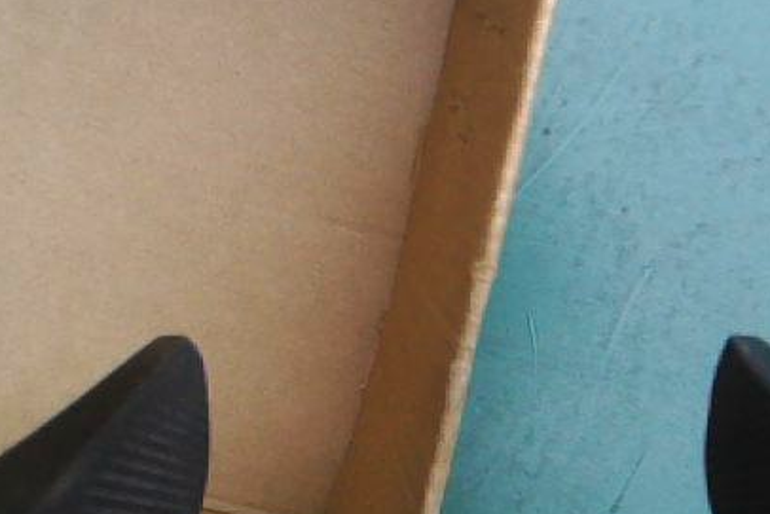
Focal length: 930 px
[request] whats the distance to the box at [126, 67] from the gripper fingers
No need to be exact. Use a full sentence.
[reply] The box at [126, 67] is located 0.18 m from the end effector's fingertips.
